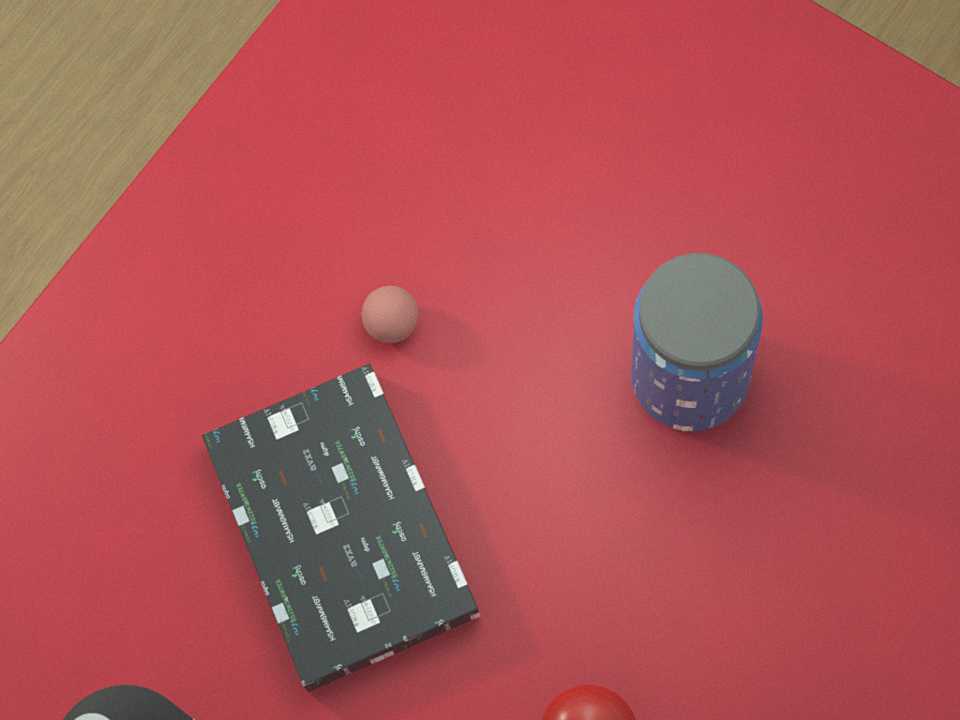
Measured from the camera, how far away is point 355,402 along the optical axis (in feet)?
4.919

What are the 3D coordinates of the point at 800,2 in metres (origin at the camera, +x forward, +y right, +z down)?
(1.614, 0.253, -0.283)

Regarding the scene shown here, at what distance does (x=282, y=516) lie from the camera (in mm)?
1475

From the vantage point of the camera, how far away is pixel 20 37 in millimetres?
2704

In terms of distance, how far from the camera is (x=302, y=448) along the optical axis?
1.490m

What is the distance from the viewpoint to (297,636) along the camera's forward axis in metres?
1.447

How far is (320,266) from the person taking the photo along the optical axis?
1.566 metres

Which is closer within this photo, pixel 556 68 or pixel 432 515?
pixel 432 515

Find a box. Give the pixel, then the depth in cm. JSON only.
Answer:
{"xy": [339, 527], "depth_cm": 147.0}

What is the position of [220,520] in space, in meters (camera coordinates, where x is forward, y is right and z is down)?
(1.507, -0.191, 0.119)

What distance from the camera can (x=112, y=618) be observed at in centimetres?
148.8

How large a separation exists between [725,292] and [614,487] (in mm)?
194

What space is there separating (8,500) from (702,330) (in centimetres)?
53.7

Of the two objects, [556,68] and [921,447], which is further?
[556,68]

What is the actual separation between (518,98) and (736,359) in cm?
33.2

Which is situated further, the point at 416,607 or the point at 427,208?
the point at 427,208

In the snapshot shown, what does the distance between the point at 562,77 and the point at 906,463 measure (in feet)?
1.321

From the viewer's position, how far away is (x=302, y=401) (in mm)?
1502
